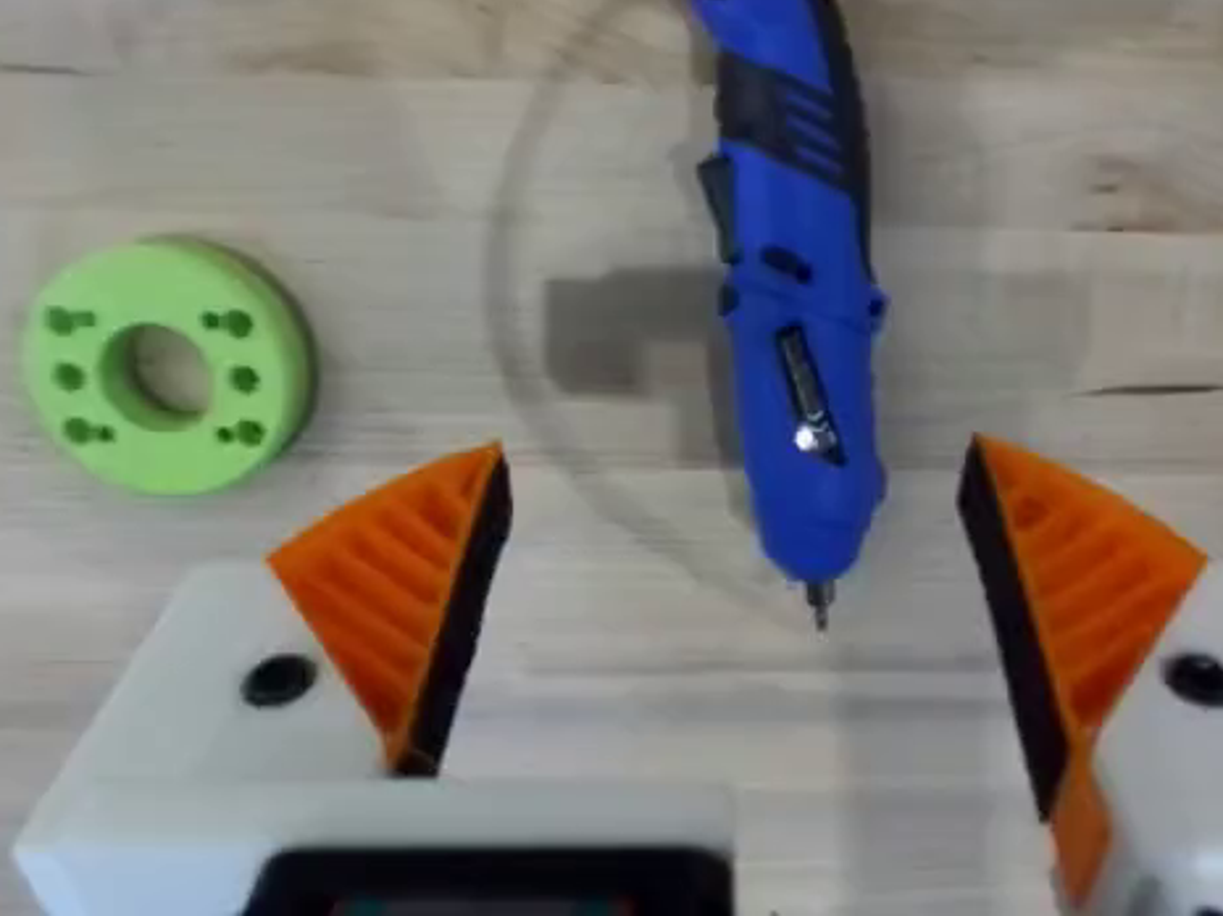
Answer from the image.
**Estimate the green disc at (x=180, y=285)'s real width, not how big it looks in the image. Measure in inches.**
3.6 inches

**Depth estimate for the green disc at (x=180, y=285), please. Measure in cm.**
31.7 centimeters

